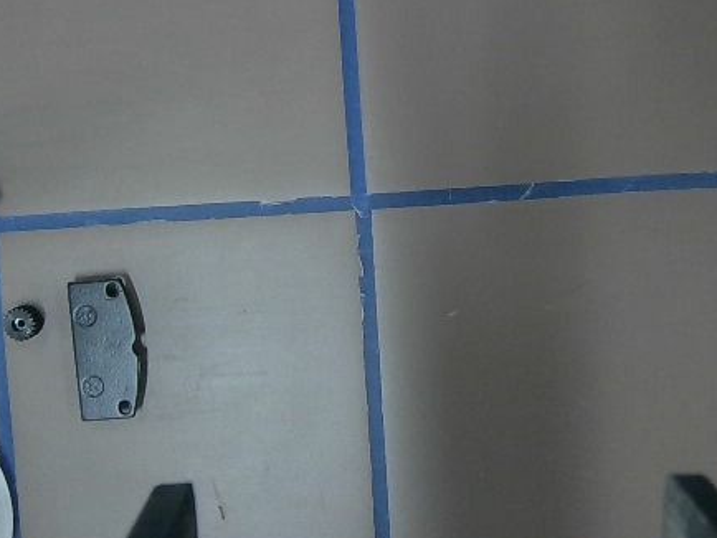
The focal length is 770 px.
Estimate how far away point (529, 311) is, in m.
0.478
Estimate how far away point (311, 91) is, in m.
0.474
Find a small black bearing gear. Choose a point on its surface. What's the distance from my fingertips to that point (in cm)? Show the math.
Where the fingertips would meet: at (424, 496), depth ≈ 16.0 cm
Small black bearing gear: at (23, 319), depth ≈ 48.0 cm
Ahead = object depth - fingertip depth = 48.0 - 16.0 = 32.0 cm
Right of the fingertips ≈ -22.6 cm
Down from the fingertips ≈ 0.3 cm
Total distance = sqrt(ahead^2 + right^2 + down^2) = sqrt(32.0^2 + (-22.6)^2 + 0.3^2) = 39.2 cm
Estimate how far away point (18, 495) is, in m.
0.498
